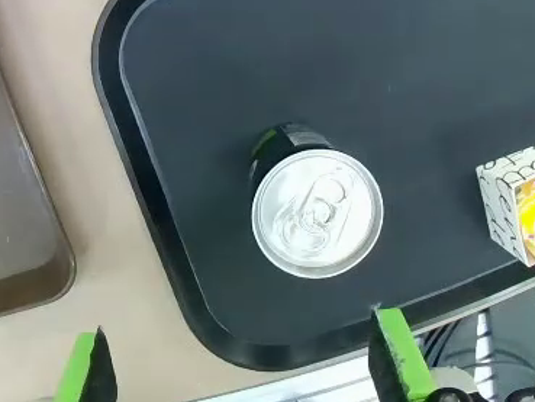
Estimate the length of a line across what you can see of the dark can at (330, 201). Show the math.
Actual size ≈ 5.2 cm
Edges: (251, 201), (382, 201)
Size in the image = 382 − 251 = 131 px
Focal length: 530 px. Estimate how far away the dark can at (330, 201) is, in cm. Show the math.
Depth = focal length × actual size ÷ size in the image = 530 × 5.2 ÷ 131 = 21.0 cm
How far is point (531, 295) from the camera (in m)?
0.46
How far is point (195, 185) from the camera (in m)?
0.32
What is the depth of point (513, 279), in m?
0.31
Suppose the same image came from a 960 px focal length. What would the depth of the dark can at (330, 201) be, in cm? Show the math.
Depth = focal length × actual size ÷ size in the image = 960 × 5.2 ÷ 131 = 38.1 cm
